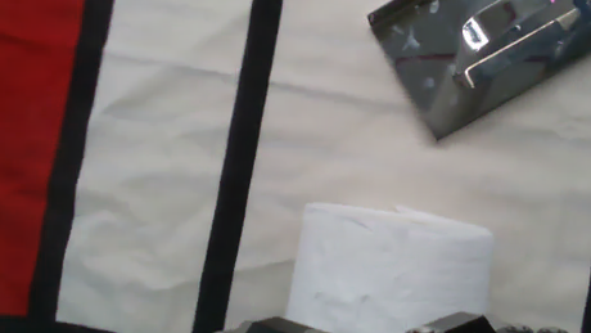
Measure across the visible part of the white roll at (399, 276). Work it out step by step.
Physical span ≈ 11.0 cm
Edge pixels: (294, 270), (488, 282)
Span in pixels = √((488 − 294)² + (282 − 270)²) = 194 px
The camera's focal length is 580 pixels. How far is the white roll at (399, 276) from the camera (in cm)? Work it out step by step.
Distance from the camera = focal length × physical span ÷ span in pixels = 580 × 11.0 ÷ 194 = 32.9 cm
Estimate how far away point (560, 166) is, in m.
0.409
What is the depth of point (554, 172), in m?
0.408
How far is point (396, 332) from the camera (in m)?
0.299
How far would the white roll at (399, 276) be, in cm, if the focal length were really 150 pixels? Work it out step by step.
Distance from the camera = focal length × physical span ÷ span in pixels = 150 × 11.0 ÷ 194 = 8.5 cm
